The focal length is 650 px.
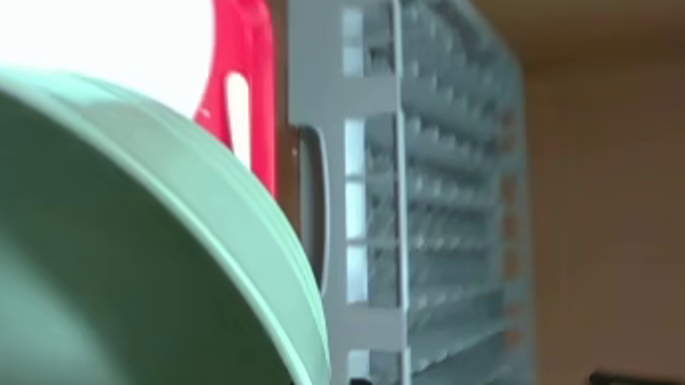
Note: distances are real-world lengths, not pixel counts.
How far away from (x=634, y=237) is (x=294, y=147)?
642mm

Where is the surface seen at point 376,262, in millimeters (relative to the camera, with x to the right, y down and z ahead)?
(27, 57, 524)

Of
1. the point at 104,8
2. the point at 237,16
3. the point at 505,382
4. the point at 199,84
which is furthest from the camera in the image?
the point at 505,382

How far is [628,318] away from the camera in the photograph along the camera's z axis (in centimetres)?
96.3

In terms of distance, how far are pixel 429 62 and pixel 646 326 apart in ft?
1.868

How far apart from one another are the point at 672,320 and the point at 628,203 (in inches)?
7.08

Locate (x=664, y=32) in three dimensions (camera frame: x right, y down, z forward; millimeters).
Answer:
(452, -225, 901)

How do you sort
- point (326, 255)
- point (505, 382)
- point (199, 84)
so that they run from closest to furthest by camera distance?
point (199, 84) < point (326, 255) < point (505, 382)

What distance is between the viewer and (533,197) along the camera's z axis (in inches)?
40.89

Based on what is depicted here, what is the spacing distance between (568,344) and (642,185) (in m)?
0.267

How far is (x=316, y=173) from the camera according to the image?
54.9 centimetres

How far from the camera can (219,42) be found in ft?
1.507

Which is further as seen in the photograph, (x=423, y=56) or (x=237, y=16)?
(x=423, y=56)

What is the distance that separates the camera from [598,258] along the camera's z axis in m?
0.988

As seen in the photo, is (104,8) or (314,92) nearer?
(104,8)

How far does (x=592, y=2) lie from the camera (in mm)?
827

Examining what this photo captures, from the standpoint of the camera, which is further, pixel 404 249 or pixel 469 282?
pixel 469 282

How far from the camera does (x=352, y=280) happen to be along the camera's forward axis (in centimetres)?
52.4

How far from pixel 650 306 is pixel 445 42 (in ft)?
1.742

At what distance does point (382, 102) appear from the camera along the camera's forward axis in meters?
0.521

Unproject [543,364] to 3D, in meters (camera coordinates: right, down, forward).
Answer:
(0.315, 0.270, 1.017)

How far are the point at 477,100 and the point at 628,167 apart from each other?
329 mm

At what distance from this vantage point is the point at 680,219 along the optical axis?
94.1cm
